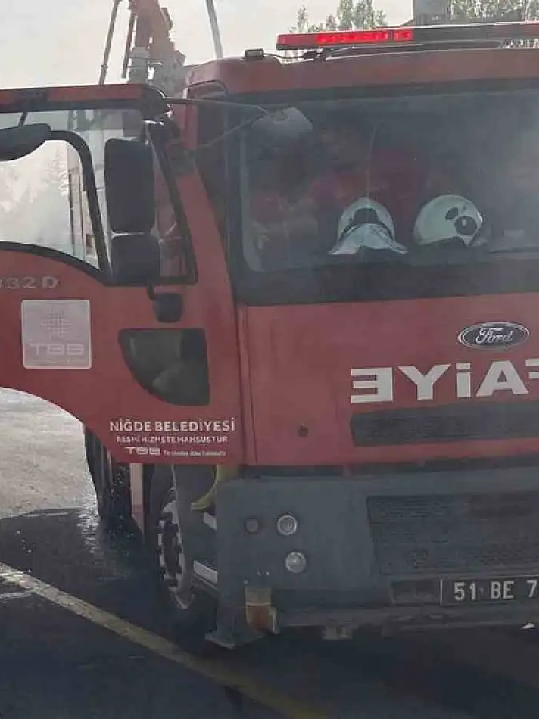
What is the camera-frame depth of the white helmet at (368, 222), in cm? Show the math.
Opposite edges: (329, 251), (407, 251)
Real size across the line of sight ~ 30.7 cm
Size in pixels = 407 - 329 = 78 px
Focal length ~ 1420 px
Depth = focal length * real size / size in pixels = 1420 * 30.7 / 78 = 558.9 cm
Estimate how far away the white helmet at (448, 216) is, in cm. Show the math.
Opposite edges: (414, 220), (484, 220)
Real size across the line of sight ~ 27.4 cm
Size in pixels = 484 - 414 = 70 px
Depth = focal length * real size / size in pixels = 1420 * 27.4 / 70 = 555.8 cm
